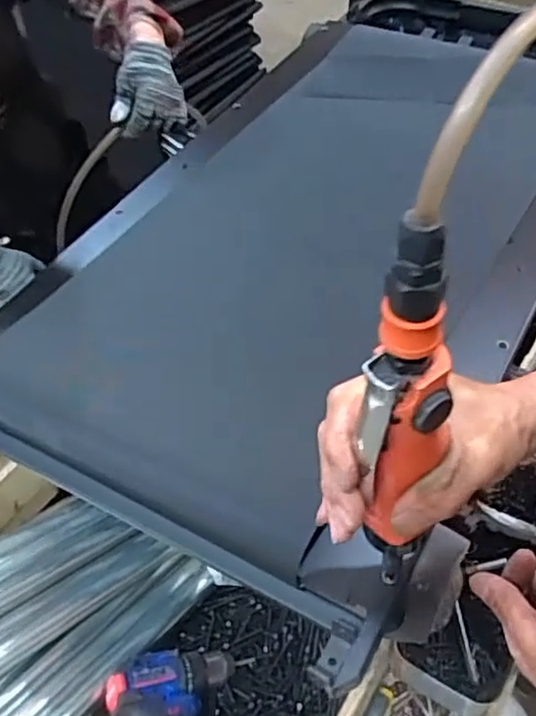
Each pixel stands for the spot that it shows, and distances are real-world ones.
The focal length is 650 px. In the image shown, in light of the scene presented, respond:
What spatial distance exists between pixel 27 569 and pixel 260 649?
0.971ft

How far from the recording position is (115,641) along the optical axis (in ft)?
2.551

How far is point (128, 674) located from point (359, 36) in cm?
94.4

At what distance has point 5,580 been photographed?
2.588ft

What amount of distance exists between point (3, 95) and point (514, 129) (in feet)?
2.270

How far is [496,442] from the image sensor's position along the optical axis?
32.8 cm

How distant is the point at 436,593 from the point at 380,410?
0.288m

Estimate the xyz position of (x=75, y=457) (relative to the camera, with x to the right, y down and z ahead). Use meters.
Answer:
(-0.163, 0.089, 0.577)

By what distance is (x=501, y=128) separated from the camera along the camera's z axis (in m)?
0.889

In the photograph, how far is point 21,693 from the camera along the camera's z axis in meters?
0.715

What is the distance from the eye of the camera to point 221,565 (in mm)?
528

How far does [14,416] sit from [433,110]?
65.4 cm

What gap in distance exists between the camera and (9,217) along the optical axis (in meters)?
1.058

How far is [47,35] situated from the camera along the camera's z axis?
1.127 meters

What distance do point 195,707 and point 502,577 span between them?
1.414 ft

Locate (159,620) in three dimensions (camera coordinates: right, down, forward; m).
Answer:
(-0.129, 0.328, 0.806)

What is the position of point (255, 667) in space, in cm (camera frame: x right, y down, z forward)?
(-1.0, 37.3, 76.5)

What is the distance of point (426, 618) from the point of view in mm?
511
